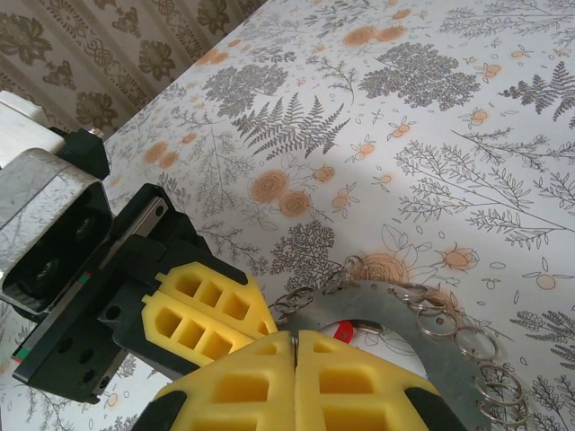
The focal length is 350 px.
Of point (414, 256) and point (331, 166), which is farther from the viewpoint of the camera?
point (331, 166)

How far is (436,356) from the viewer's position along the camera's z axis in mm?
199

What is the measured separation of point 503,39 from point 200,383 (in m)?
0.395

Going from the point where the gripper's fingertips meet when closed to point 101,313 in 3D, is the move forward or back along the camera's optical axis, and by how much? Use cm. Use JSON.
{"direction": "forward", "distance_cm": 5.3}

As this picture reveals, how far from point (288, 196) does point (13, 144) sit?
23.5cm

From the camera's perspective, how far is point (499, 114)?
11.11 inches

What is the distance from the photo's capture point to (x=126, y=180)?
1.521 feet

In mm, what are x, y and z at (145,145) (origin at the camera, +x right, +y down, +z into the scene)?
(-206, -100, 499)

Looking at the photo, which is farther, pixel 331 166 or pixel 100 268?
pixel 331 166

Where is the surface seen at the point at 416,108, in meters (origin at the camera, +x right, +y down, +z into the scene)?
(0.117, -0.099, 0.324)

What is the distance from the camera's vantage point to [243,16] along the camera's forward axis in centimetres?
69.9

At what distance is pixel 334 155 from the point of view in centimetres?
33.2

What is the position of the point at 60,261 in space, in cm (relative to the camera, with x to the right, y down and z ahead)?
(-8.8, 1.8, 13.4)

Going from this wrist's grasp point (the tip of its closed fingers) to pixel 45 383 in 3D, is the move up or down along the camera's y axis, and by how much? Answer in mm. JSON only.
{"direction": "down", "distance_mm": 30}

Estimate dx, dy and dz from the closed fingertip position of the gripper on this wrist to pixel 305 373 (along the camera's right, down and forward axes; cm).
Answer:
(0.2, -0.5, -2.5)

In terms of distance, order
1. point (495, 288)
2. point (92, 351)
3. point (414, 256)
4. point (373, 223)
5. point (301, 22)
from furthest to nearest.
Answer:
point (301, 22) > point (373, 223) > point (414, 256) > point (495, 288) > point (92, 351)

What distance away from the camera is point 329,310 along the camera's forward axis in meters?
0.241

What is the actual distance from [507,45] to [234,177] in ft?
0.958

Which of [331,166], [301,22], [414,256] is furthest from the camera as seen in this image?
[301,22]

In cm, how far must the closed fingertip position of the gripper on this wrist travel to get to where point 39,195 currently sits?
8.6

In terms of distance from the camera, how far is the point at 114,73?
1.983 feet

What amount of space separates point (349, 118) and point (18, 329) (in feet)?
1.372

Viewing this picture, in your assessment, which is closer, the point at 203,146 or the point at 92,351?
the point at 92,351

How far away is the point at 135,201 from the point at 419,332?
0.588 ft

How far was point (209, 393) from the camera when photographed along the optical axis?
2.51 inches

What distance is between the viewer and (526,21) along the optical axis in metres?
0.330

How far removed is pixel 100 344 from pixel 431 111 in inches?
12.01
